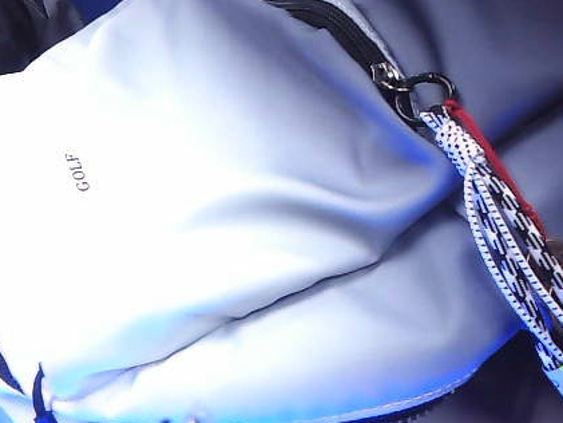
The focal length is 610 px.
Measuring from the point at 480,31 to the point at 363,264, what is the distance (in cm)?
10.6

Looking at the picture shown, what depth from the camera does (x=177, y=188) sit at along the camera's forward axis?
279mm

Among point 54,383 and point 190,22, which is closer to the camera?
point 54,383

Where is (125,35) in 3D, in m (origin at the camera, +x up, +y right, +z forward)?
(0.112, -0.100, 0.379)

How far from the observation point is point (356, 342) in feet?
0.784

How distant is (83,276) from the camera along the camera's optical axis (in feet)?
0.909

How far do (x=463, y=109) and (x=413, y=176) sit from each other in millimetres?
31

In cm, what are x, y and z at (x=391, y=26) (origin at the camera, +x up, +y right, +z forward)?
(8.4, 4.9, 27.6)

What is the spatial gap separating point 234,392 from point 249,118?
4.80 inches

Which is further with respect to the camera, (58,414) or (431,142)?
(58,414)

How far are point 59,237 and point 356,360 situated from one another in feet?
0.514

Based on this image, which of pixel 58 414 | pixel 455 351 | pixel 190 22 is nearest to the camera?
pixel 455 351

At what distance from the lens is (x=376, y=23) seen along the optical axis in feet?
0.922

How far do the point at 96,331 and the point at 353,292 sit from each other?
11.1cm

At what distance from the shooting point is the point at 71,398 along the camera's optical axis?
0.268 metres

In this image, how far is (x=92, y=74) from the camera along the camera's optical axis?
1.185 feet

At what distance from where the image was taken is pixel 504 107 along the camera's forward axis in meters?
0.239

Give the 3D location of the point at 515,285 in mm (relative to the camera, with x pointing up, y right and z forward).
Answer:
(-25, 79, 215)

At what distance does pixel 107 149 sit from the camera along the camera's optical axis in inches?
12.29

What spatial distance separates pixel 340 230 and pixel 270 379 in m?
0.065

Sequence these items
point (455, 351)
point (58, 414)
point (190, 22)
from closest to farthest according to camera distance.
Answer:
point (455, 351) → point (58, 414) → point (190, 22)

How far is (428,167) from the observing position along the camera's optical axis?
0.774ft
